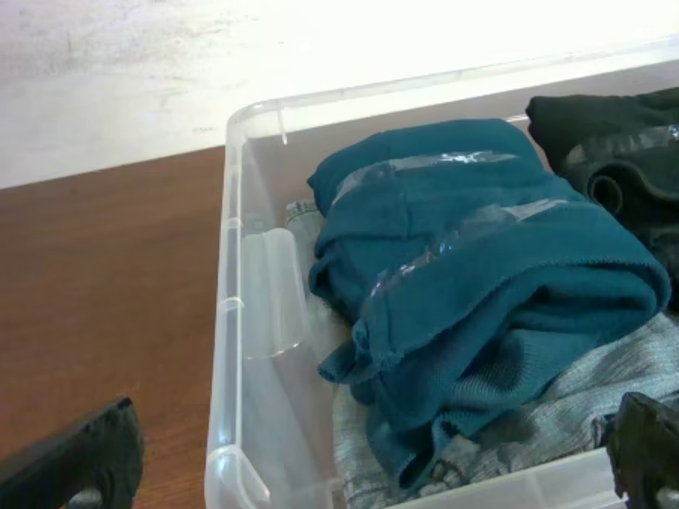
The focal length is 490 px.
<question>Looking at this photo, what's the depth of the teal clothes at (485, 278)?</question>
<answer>~170 mm</answer>
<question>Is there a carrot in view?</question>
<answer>nope</answer>
